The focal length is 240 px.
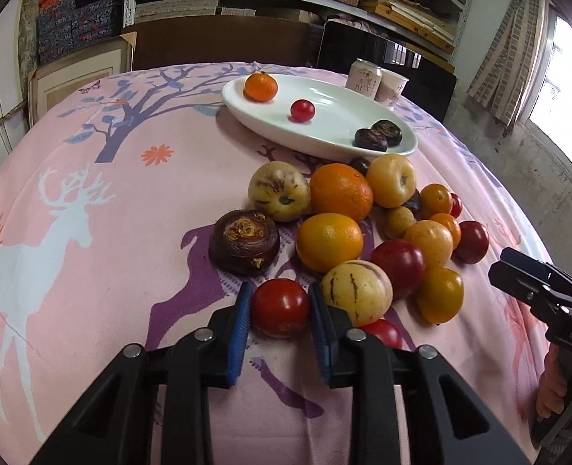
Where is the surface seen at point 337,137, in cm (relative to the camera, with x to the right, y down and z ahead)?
(6.1, -11.2, 26.2)

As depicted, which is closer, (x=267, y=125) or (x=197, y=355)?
(x=197, y=355)

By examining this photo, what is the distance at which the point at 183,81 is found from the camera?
342mm

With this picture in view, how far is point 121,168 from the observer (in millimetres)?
176

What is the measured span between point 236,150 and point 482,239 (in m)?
0.25

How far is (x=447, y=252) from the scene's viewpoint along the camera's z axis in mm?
142

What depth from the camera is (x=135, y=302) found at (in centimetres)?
11.2

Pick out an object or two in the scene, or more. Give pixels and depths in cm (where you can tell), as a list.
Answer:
- small red fruit (383,331): 10.5 cm
- white plate (323,140): 18.5 cm
- dark fruit (359,165)
- striped pale fruit (356,291): 10.6 cm

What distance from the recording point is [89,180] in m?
0.16

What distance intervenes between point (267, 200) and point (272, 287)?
5.9 centimetres

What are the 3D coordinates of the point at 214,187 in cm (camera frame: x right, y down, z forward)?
(-5.6, -3.6, 18.1)

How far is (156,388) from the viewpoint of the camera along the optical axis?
0.06 metres

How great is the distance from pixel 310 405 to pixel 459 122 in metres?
1.84

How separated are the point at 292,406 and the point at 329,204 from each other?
121mm

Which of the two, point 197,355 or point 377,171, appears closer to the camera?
point 197,355

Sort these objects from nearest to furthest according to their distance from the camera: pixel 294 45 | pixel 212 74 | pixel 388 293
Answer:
1. pixel 388 293
2. pixel 212 74
3. pixel 294 45

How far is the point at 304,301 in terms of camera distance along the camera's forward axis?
10.8 centimetres

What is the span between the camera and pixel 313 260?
13.3 centimetres
